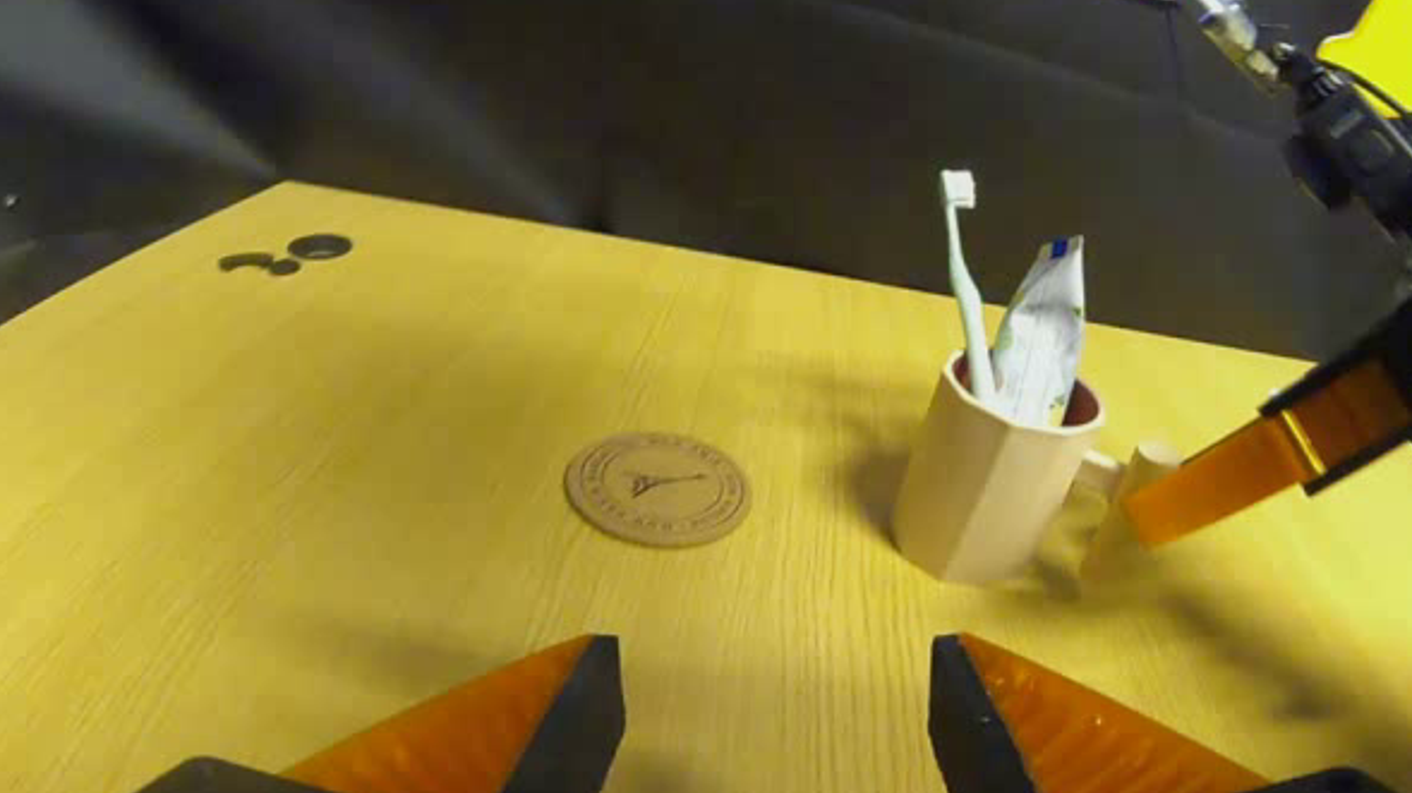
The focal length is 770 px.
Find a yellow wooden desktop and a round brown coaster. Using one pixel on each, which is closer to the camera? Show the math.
Yellow wooden desktop: pixel (219, 557), depth ≈ 23.3 cm
Round brown coaster: pixel (658, 487), depth ≈ 35.4 cm
Depths: 23.3 < 35.4
Closer: yellow wooden desktop
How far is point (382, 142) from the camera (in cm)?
59.9
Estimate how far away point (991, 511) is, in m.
0.303
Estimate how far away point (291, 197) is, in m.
0.607
